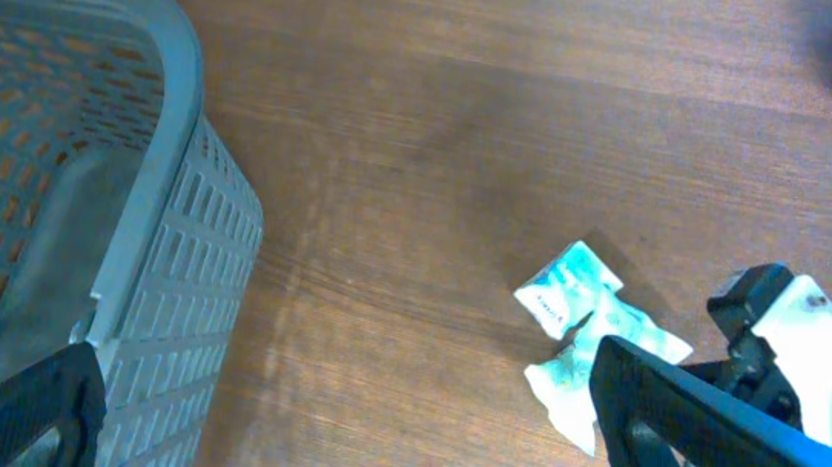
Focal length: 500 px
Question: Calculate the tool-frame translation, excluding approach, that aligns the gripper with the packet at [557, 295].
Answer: To center the packet at [557, 295] on the tool axis, the gripper moves 17.5 cm right and 19.0 cm down.

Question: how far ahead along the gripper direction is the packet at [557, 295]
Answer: Around 26.7 cm to go.

